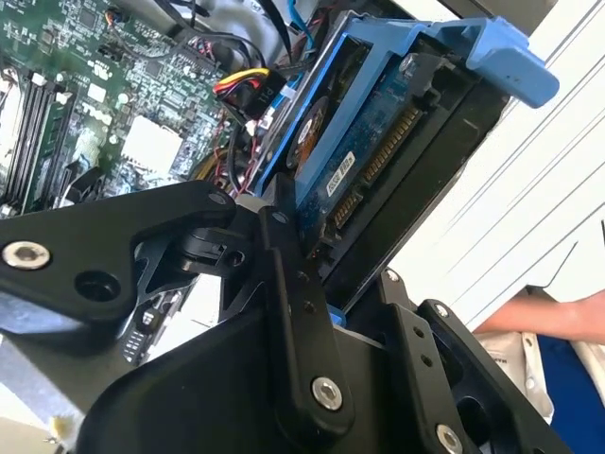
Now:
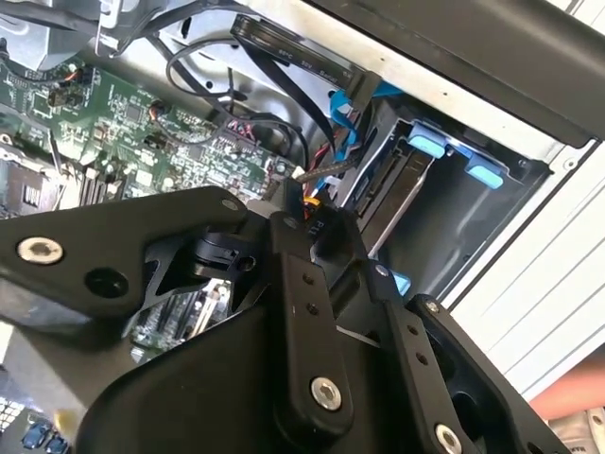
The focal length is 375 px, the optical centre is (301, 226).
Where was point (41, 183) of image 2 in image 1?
out of view
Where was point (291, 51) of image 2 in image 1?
out of view
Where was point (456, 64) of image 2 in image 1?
out of view
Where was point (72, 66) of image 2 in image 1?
out of view
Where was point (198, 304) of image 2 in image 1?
hidden
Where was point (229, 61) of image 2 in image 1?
out of view
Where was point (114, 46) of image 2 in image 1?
out of view
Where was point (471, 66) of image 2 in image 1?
out of view
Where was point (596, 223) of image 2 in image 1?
[525, 175]
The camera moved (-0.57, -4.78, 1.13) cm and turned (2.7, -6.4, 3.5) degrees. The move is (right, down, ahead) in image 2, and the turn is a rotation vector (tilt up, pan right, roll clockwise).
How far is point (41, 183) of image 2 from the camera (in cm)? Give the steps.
Same point in image 1: out of view, so can't triangulate
Depth ≈ 34.7 cm
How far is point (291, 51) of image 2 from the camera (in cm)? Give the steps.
Same point in image 1: out of view, so can't triangulate
Depth ≈ 13.4 cm
